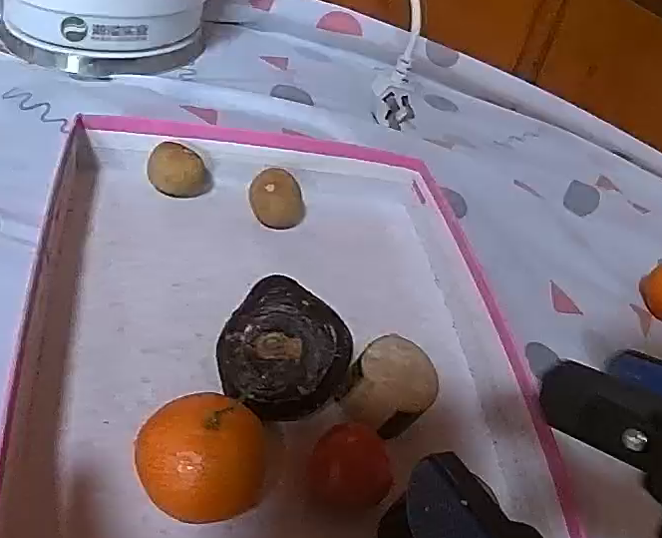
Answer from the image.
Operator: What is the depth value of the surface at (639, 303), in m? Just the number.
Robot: 0.387
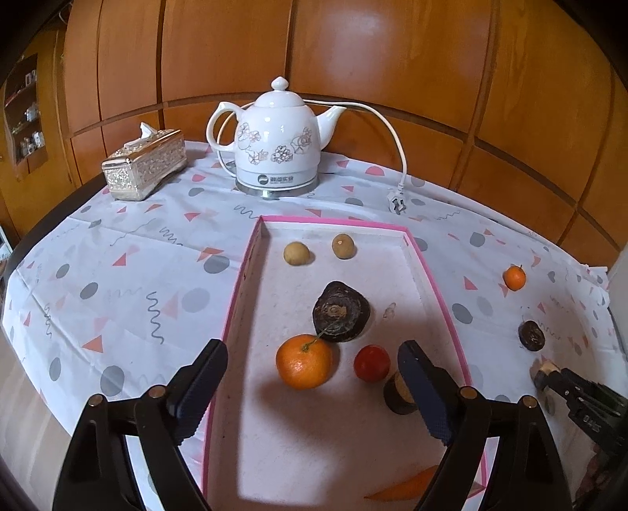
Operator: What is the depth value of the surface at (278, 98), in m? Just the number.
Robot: 0.300
